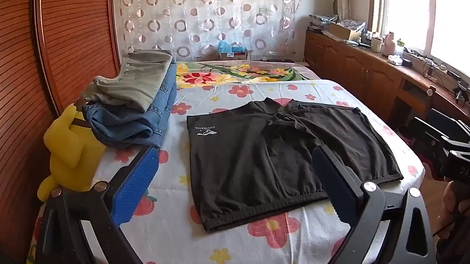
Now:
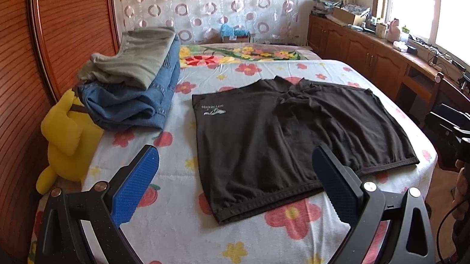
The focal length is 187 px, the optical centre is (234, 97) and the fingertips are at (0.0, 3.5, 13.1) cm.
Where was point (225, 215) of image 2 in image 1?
[212, 224]
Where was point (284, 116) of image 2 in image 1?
[271, 138]
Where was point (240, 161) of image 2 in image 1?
[228, 178]
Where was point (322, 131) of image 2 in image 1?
[306, 152]
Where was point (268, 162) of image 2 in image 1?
[252, 180]
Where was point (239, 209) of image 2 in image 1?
[225, 220]
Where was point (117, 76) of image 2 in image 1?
[118, 99]
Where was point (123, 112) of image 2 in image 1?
[124, 132]
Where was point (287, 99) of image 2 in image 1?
[274, 121]
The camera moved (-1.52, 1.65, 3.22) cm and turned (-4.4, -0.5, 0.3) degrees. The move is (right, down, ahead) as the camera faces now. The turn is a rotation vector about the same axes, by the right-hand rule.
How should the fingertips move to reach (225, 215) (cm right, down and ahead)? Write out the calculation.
Match in image 1: (212, 224)
Lens distortion: too large to triangulate
Depth by eye ~ 17.9 cm
Right of the camera ~ -1.1 cm
Down from the camera ~ 13.2 cm
From the fingertips = (right, down, depth) - fingertips = (-1.1, 13.2, 17.9) - (0.0, 3.5, 13.1) = (-1.1, 9.7, 4.8) cm
Would closing now pinch that exact spot? no
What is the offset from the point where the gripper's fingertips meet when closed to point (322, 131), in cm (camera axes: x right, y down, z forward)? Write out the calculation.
Match in image 1: (306, 152)
Lens distortion: too large to triangulate
Depth by eye ~ 29.3 cm
Right of the camera ~ 15.2 cm
Down from the camera ~ 5.9 cm
From the fingertips = (right, down, depth) - fingertips = (15.2, 5.9, 29.3) - (0.0, 3.5, 13.1) = (15.2, 2.4, 16.2) cm
Would closing now pinch that exact spot? no
